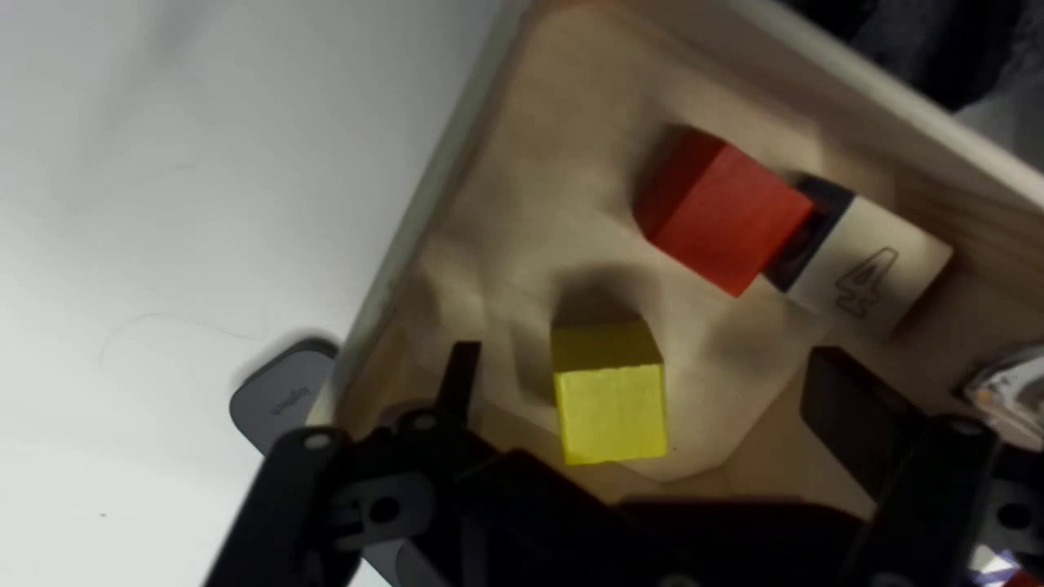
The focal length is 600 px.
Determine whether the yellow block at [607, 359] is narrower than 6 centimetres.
yes
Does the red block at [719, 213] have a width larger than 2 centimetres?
yes
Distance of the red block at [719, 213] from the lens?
14.4 centimetres
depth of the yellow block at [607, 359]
16.3 centimetres
